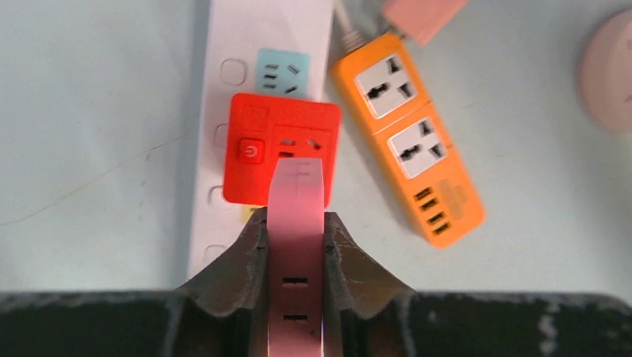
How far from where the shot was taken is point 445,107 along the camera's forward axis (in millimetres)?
323

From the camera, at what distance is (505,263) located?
0.362 m

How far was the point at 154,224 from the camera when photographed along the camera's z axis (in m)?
0.302

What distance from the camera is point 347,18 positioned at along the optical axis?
28.4 centimetres

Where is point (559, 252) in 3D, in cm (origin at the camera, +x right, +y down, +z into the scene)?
(21.6, 6.5, 36.9)

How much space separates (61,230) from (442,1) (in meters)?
0.309

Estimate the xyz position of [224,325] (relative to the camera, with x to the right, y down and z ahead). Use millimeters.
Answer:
(-12, 20, 55)

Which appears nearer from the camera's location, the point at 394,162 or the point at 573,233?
the point at 394,162

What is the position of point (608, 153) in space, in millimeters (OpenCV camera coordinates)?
(252, -22, 358)

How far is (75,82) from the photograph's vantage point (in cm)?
27.4

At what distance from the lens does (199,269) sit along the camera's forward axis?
28.5 cm

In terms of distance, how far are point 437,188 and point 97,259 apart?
0.256 metres

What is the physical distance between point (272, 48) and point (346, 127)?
0.278ft

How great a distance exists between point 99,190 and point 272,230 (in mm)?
224

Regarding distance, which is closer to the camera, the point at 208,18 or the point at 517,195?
the point at 208,18

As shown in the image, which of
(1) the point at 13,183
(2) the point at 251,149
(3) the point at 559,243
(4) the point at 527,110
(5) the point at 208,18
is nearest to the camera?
(2) the point at 251,149

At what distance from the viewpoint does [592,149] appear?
35.4cm

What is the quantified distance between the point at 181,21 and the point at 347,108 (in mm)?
133

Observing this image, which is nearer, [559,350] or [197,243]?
[559,350]

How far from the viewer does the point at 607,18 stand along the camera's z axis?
1.091ft

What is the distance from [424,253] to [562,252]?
131mm

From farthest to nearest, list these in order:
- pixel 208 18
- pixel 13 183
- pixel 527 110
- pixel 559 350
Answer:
pixel 527 110 → pixel 13 183 → pixel 208 18 → pixel 559 350

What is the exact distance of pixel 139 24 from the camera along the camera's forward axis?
27.3 cm
